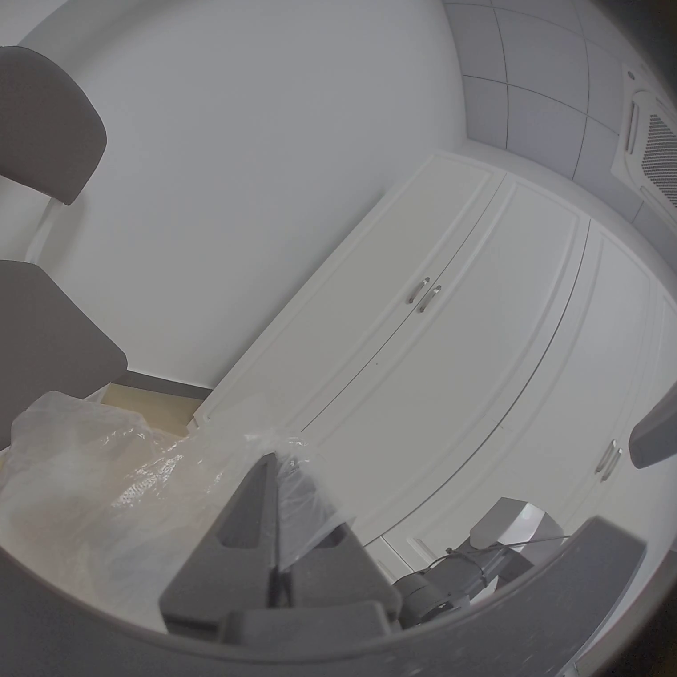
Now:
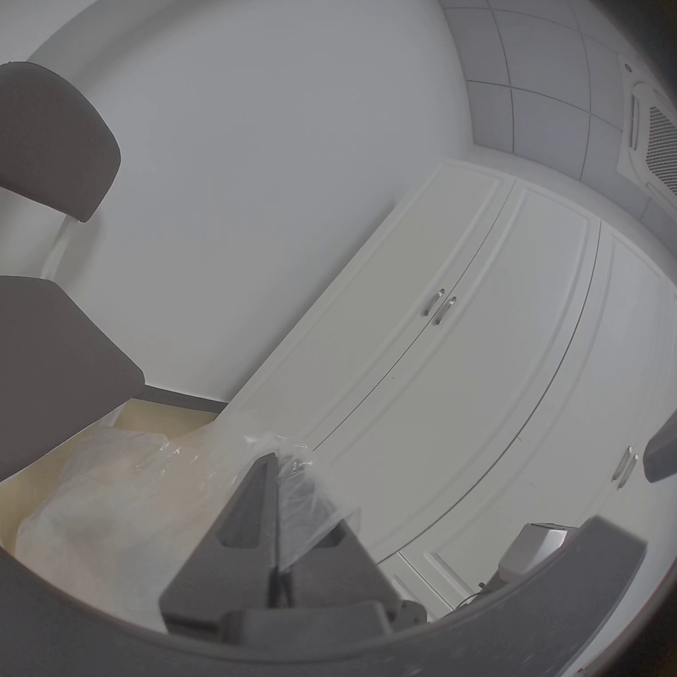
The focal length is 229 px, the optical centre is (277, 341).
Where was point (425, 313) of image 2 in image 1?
[409, 301]
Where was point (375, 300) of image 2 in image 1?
[360, 288]
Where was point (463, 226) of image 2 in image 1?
[450, 217]
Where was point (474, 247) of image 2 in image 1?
[460, 238]
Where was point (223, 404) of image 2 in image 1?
[208, 390]
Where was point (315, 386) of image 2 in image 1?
[299, 372]
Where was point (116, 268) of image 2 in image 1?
[100, 253]
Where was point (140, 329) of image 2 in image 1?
[124, 315]
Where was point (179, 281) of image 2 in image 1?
[164, 266]
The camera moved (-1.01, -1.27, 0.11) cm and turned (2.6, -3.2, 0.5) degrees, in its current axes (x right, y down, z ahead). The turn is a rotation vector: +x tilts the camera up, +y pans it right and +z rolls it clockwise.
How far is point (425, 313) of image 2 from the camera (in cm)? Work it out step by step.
Same point in image 1: (409, 301)
Lens distortion: too large to triangulate
Estimated depth ≈ 63.7 cm
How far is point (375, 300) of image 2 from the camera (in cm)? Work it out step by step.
Same point in image 1: (360, 288)
Lens distortion: small
Corrected for the turn = (360, 288) rotated by (-2.6, 3.2, -0.5) degrees = (373, 297)
Disparity in y = 297 − 300 = -3 px, too small to triangulate
Estimated depth ≈ 75.5 cm
